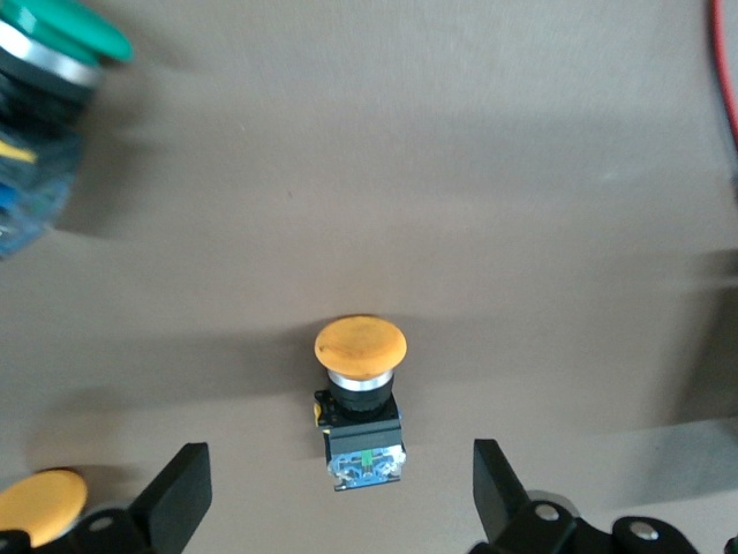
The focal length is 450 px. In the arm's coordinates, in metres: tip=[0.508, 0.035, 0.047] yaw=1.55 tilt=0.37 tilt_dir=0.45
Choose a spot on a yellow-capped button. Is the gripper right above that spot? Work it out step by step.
Yellow-capped button: at (359, 398)
Where the gripper would land: (335, 397)
Error right in the picture ≈ 0.010 m
Error up in the picture ≈ 0.000 m
Picture right, in the arm's axes = (cos(yaw), sin(yaw)) = (cos(1.55), sin(1.55)) = (0.021, 1.000)
Picture up, in the arm's axes = (-sin(yaw), cos(yaw)) = (-1.000, 0.021)
Move = error right · picture right + error up · picture up = 0.010 · (0.021, 1.000) + 0.000 · (-1.000, 0.021) = (0.000, 0.010) m
Target = tip + move = (0.508, 0.035) + (0.000, 0.010) = (0.508, 0.045) m
Distance to move = √(0.000² + 0.010²) = 0.010 m
Lined up (within 0.02 m)? 0.010 < 0.02, so yes
